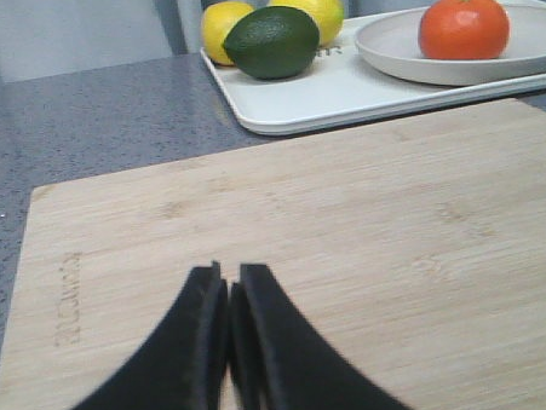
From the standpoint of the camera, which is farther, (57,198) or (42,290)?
(57,198)

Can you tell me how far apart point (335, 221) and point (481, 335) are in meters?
0.093

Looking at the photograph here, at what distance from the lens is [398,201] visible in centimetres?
31.3

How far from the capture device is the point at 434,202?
0.310 meters

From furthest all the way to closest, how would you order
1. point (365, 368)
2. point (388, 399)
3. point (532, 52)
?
point (532, 52) > point (365, 368) > point (388, 399)

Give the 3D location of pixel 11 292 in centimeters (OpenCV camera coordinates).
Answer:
(-13.1, 4.4, 29.5)

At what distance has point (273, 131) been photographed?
429 mm

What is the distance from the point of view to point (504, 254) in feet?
0.877

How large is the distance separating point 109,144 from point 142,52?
0.240 meters

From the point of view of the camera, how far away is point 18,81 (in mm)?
625

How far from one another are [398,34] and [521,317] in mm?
435

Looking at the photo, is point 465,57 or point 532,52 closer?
point 465,57

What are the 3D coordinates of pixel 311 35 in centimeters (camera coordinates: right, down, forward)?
(3.5, -15.1, 52.4)

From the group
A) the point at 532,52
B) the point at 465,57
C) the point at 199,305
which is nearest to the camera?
the point at 199,305

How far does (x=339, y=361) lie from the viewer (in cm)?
8.2

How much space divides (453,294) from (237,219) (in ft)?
0.368

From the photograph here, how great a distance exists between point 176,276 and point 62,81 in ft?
1.369

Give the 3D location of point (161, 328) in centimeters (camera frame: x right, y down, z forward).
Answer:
(-1.7, 1.9, 9.1)

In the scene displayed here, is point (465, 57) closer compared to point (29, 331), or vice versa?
point (29, 331)

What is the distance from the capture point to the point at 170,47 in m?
0.665

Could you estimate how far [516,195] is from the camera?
1.018 ft

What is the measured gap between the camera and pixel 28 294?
0.263 metres

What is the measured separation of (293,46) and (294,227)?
10.43 inches
